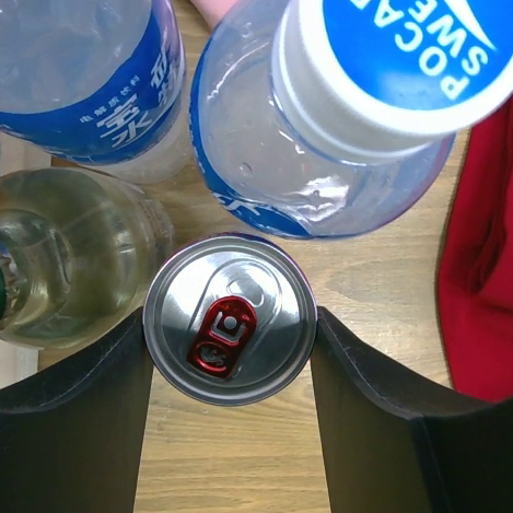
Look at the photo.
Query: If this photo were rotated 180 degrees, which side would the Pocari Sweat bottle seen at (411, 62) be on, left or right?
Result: left
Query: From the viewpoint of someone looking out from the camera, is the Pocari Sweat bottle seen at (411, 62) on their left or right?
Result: right
